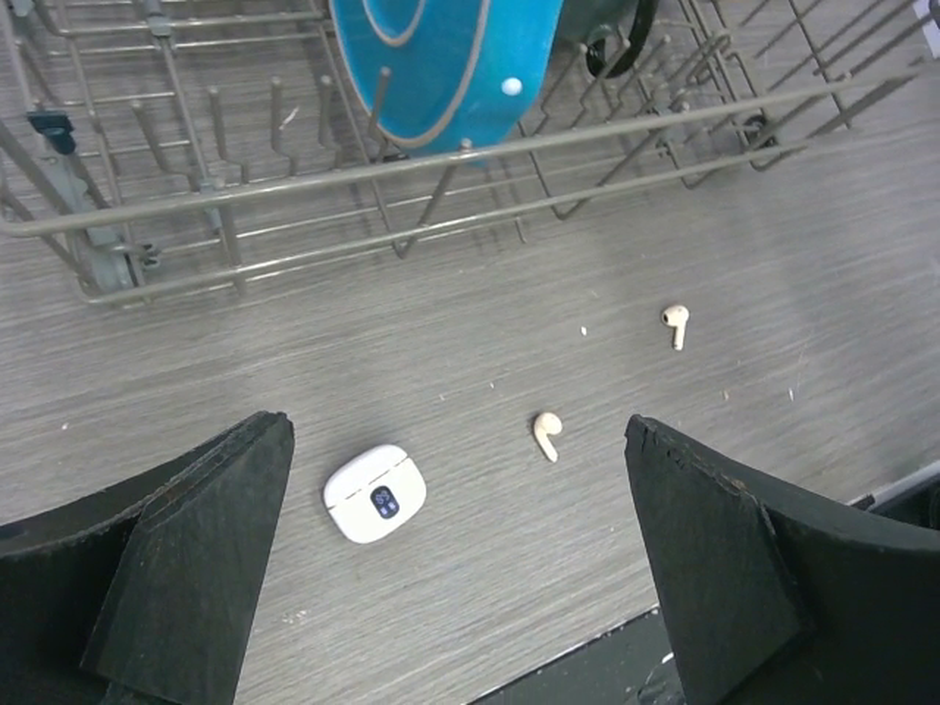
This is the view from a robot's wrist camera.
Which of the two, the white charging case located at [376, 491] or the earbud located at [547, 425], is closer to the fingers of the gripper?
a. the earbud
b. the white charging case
b.
